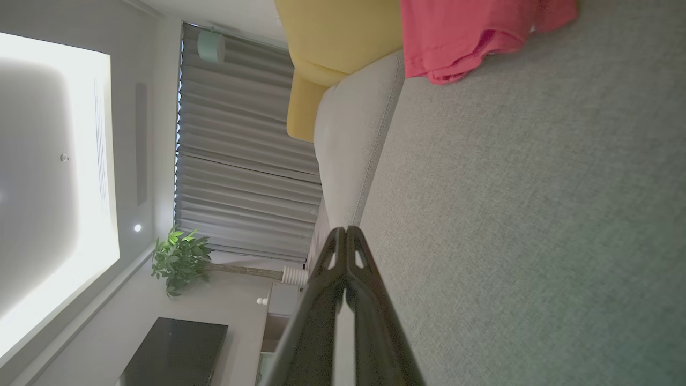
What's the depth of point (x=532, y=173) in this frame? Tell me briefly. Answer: Close to 0.14 metres.
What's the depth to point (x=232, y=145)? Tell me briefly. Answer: Maybe 3.54 metres.
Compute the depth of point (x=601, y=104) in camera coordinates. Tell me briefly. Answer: Depth: 0.11 metres.
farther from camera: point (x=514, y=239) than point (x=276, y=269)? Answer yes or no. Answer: No
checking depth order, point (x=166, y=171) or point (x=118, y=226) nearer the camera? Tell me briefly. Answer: That would be point (x=118, y=226).
